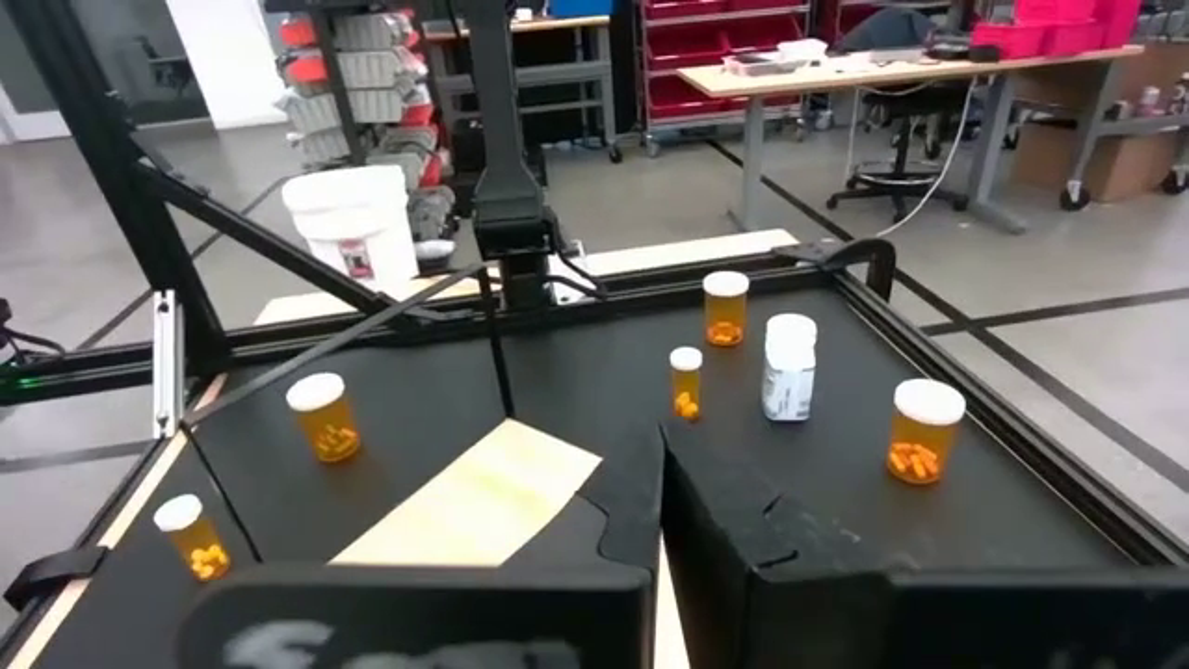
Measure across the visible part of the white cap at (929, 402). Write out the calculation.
Real size ≈ 4.7 cm
Edges: (894, 402), (965, 402)
Size in the image = 965 − 894 = 71 px
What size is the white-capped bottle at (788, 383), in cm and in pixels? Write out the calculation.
Real size ≈ 9.1 cm
Edges: (787, 421), (791, 315)
Size in the image = √((791 − 787)² + (421 − 315)²) = 106 px
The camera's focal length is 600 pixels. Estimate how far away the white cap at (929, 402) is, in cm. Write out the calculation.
Distance = focal length × real size / size in the image = 600 × 4.7 / 71 = 39.7 cm
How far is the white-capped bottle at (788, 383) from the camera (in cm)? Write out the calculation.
Distance = focal length × real size / size in the image = 600 × 9.1 / 106 = 51.5 cm
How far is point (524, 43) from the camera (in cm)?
428.7
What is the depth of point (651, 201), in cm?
368.2
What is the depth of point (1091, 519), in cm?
40.4
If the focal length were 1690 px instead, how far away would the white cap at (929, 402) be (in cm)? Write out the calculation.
Distance = focal length × real size / size in the image = 1690 × 4.7 / 71 = 111.9 cm
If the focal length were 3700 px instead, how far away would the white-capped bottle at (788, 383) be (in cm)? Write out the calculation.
Distance = focal length × real size / size in the image = 3700 × 9.1 / 106 = 317.6 cm
